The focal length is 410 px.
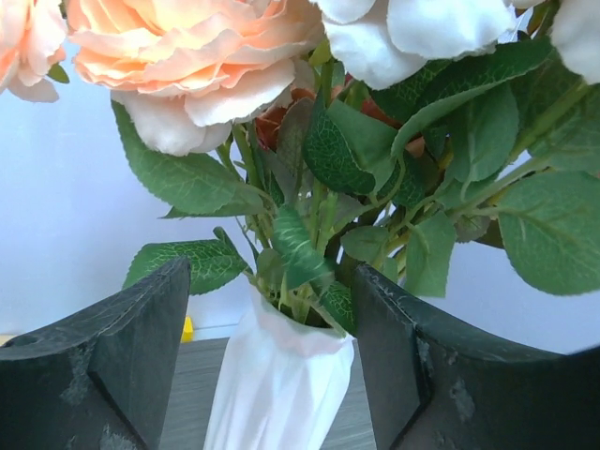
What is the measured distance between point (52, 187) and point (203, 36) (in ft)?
1.036

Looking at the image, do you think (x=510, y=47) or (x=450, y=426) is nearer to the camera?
(x=450, y=426)

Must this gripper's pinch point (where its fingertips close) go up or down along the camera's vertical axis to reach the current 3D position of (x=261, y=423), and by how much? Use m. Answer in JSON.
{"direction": "down", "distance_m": 0.097}

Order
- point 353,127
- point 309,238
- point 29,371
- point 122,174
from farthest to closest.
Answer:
1. point 122,174
2. point 309,238
3. point 353,127
4. point 29,371

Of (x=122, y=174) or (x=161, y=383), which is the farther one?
(x=122, y=174)

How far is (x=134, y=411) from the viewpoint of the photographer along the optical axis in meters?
0.092

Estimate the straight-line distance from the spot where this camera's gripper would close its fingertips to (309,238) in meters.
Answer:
0.021

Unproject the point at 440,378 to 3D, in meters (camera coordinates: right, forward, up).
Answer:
(0.024, 0.072, -0.027)

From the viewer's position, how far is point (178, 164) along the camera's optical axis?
0.128m

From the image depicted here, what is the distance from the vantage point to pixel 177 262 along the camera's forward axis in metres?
0.142

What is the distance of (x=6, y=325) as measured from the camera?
397 mm

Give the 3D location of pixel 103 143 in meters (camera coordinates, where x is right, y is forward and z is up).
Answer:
(-0.172, 0.343, 0.071)

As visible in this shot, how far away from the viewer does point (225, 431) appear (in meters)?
0.248

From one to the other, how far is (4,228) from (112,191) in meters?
0.099

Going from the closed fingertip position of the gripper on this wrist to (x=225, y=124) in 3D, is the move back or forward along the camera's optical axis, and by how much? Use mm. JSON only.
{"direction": "back", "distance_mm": 30}

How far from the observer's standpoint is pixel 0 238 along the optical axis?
349 mm

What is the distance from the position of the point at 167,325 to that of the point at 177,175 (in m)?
0.046

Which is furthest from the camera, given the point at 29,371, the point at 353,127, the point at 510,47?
the point at 353,127

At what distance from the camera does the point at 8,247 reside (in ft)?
1.168

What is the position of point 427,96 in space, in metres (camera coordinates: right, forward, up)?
(0.036, 0.117, 0.037)

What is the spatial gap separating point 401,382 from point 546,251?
0.167 feet

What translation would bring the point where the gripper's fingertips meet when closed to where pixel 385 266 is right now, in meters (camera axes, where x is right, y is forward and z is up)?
(0.045, 0.009, 0.001)

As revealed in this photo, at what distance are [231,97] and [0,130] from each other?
297 millimetres

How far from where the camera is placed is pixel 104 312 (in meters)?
0.092

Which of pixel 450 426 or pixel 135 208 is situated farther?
pixel 135 208

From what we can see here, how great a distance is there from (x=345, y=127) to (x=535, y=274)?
0.219 ft

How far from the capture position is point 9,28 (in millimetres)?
91
